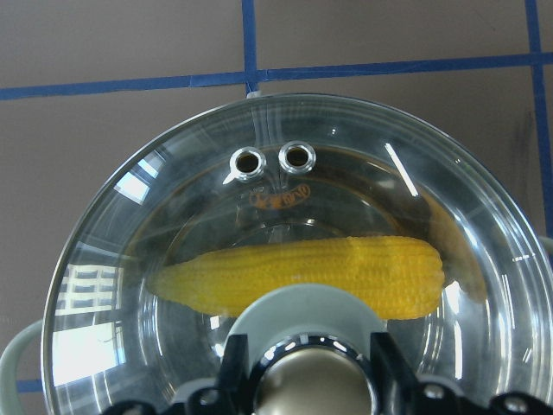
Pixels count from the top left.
Question: As seen in the photo, which lies farther from the camera: pixel (280, 309) or pixel (64, 257)?
Answer: pixel (64, 257)

Question: Please tell me the depth of pixel (99, 395) as seen from the camera.
Answer: approx. 0.198 metres

Question: Please verify whether the lens is less than 0.8 metres from pixel (519, 88).
Answer: yes

